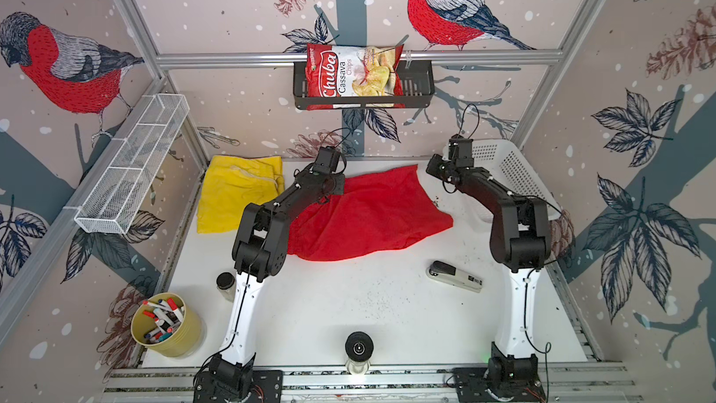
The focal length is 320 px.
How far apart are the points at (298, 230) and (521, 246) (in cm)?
61.4
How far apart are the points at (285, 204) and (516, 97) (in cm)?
91.0
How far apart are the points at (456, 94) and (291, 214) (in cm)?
74.9
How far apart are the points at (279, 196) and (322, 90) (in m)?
0.38
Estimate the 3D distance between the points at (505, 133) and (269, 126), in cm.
90.0
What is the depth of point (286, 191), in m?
0.72
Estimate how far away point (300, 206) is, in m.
0.72
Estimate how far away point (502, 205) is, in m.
0.63
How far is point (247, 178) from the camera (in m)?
1.14
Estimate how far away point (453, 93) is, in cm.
109.2
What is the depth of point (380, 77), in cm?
90.3
